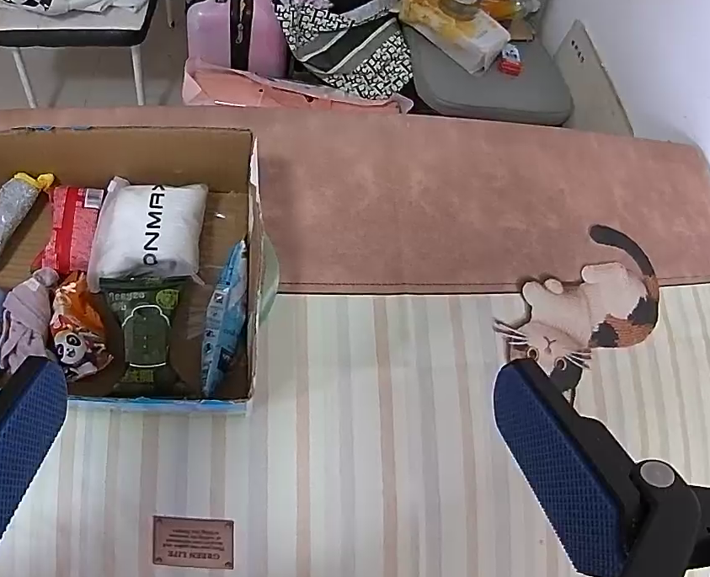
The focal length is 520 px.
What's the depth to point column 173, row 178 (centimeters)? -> 51.1 cm
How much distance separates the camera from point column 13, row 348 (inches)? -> 15.7 in
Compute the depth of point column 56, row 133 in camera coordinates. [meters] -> 0.422 m
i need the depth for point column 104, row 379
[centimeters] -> 44.5 cm
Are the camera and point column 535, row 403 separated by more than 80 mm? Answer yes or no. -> yes
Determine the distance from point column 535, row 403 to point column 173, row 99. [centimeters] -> 155.4 cm
